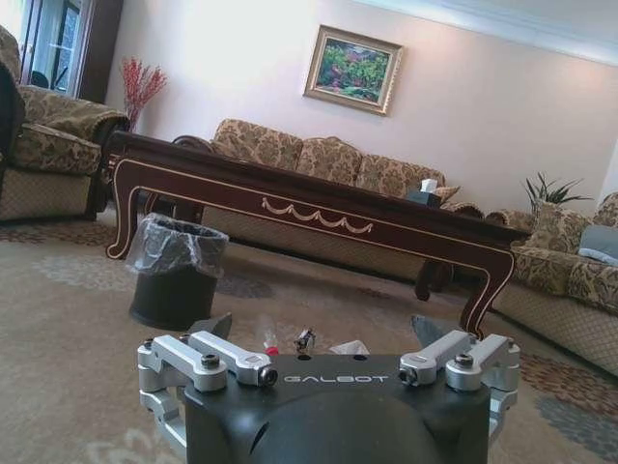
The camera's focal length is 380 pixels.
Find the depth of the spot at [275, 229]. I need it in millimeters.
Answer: 2615 millimeters
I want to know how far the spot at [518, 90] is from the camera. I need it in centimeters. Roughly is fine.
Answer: 344 centimeters
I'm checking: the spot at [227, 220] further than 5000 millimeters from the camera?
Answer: no
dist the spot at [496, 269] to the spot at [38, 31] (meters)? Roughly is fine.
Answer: 3.76 meters
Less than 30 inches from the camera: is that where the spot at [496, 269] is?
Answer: no
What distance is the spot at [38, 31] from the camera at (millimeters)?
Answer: 3042 millimeters
